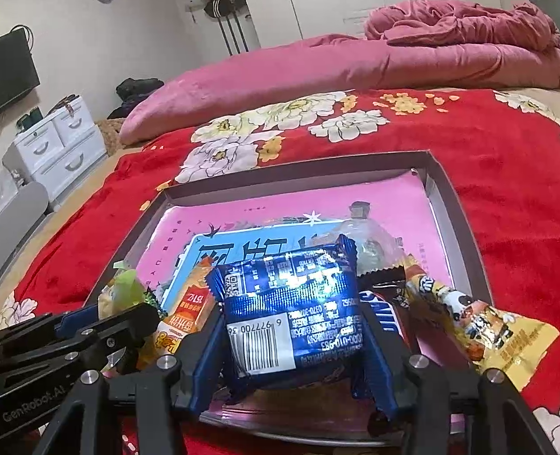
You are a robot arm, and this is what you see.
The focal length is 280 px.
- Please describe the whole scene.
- A gripper is working over a dark-rimmed tray with a pink inside, which holds several packets. The tray sits on a red floral cloth that looks like bedding, with pink fabric behind it. A small white drawer unit and part of a dark screen are in the background on the left.
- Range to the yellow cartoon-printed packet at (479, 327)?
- Roughly 8 cm.
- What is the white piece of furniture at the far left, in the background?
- It is a small white unit with drawers.
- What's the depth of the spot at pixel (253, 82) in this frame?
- About 55 cm.
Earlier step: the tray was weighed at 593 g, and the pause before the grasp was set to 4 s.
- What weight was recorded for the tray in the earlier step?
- 593 g
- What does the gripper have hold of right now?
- It is holding a shiny dark blue packet with a white barcode label.
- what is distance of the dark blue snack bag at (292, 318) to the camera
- 10 cm.
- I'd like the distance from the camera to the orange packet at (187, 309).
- The orange packet at (187, 309) sits about 17 cm away.
